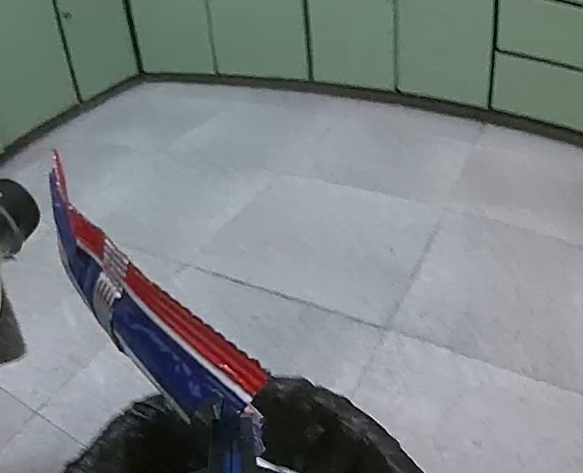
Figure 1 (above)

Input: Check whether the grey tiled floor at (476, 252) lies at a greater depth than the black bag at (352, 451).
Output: yes
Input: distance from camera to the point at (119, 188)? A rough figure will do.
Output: 1.5 metres
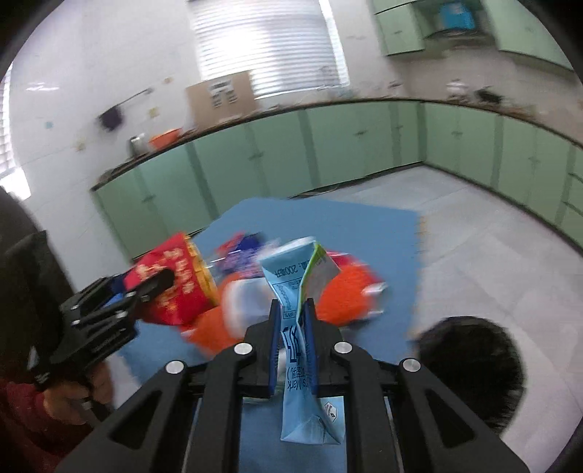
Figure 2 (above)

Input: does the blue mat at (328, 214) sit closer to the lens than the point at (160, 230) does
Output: yes
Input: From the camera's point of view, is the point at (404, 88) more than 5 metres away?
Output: no
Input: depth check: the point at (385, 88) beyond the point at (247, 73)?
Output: yes
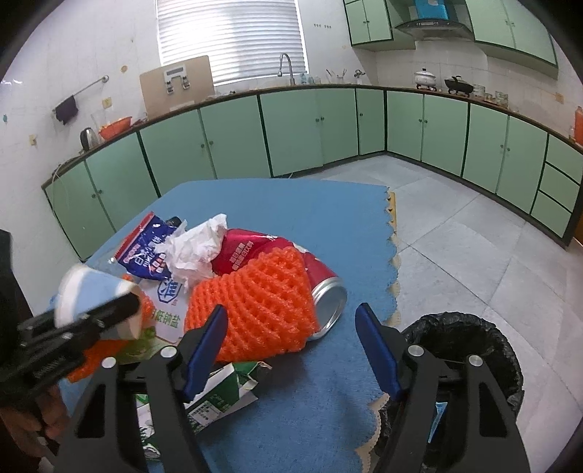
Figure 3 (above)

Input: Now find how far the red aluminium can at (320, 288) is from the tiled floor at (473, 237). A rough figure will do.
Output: 1.3 metres
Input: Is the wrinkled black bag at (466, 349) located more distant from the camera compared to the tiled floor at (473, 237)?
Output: no
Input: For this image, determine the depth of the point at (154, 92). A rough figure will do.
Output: 1.1 metres
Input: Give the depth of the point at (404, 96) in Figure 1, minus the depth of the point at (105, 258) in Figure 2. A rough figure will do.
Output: 0.7 metres
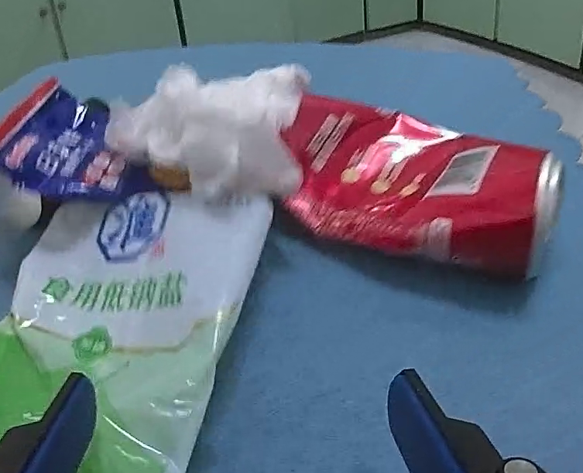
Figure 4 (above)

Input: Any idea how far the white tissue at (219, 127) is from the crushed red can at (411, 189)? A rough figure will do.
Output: 0.1 metres
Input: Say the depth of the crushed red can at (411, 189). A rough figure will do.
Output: 0.2 metres
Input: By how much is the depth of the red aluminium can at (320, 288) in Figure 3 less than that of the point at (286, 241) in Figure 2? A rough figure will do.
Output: 0.3 metres
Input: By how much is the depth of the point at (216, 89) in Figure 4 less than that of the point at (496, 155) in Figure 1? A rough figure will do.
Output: 1.4 metres
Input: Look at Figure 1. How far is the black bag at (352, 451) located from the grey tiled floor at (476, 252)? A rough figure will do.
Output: 0.8 metres
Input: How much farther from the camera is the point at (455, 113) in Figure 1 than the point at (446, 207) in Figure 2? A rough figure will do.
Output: 0.5 metres
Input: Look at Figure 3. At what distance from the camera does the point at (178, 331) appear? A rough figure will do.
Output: 0.2 metres
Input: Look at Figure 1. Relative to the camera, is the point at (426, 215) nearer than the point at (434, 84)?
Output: yes
